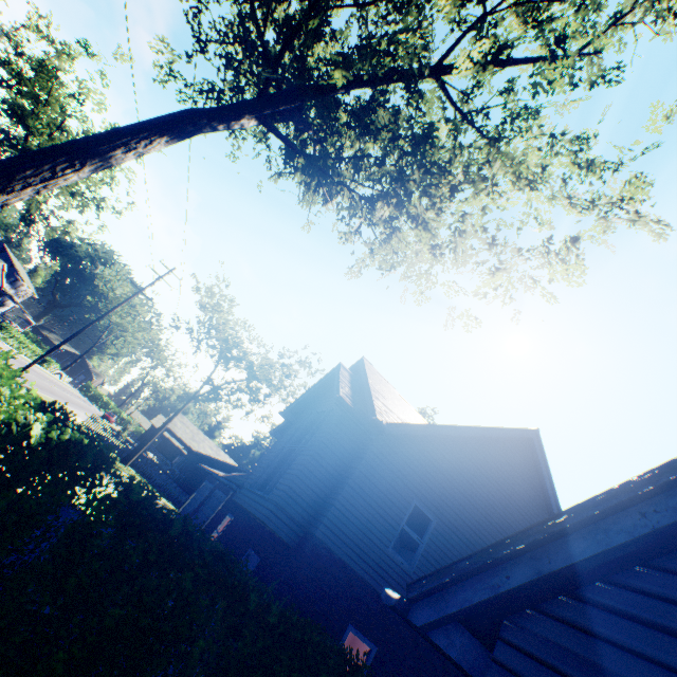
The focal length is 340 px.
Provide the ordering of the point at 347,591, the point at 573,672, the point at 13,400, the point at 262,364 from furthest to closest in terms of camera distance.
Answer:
the point at 262,364 > the point at 347,591 > the point at 13,400 > the point at 573,672

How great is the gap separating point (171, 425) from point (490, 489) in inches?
1326

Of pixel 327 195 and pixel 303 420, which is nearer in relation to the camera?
pixel 327 195

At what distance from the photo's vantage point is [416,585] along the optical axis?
3184mm

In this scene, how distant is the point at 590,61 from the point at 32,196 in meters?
13.2

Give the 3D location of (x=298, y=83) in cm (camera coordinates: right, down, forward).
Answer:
(-72, -462, 612)

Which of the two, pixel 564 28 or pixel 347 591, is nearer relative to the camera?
pixel 564 28

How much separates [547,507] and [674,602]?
1240cm

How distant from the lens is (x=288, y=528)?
8859 millimetres

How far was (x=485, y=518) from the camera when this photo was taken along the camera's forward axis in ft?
36.7

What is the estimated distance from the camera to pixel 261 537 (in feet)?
35.1

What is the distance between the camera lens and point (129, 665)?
4.27m

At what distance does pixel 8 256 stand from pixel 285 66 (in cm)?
7834

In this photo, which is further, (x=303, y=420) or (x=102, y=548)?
(x=303, y=420)

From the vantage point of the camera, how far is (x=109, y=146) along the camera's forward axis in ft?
17.4

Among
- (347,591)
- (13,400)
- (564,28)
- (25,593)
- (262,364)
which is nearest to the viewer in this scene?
(25,593)

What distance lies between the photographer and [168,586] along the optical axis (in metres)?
4.35

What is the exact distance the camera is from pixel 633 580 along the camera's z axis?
2.58 meters

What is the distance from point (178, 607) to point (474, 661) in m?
3.56

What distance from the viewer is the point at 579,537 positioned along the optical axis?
2.57m

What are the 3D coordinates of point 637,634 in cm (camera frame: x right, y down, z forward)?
(208, 205, 235)

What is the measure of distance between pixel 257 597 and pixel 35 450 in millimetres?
3488

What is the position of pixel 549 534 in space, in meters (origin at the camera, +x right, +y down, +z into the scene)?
(1.66, 1.55, 2.67)
